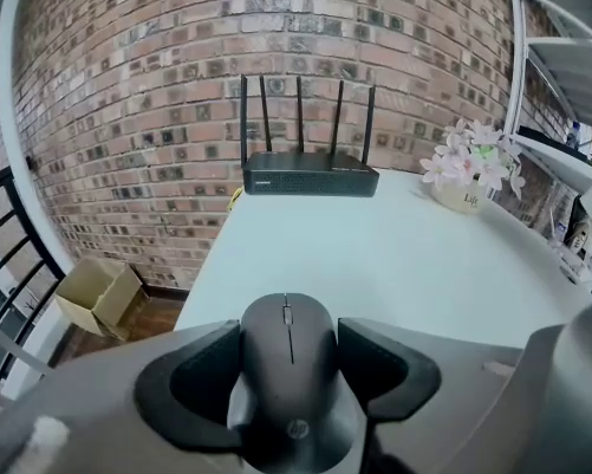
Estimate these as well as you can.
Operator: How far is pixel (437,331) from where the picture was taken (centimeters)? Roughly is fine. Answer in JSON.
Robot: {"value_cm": 12}
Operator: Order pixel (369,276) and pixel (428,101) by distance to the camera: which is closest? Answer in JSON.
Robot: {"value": "pixel (369,276)"}
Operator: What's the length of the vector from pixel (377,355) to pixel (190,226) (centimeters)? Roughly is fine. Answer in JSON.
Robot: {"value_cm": 73}
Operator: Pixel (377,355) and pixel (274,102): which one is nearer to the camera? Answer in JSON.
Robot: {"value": "pixel (377,355)"}
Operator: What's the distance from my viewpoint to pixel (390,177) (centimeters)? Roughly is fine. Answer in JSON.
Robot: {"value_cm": 45}
